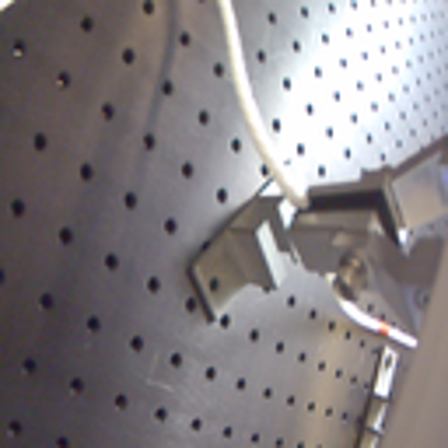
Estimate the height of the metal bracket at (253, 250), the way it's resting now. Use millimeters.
29
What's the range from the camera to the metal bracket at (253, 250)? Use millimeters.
199
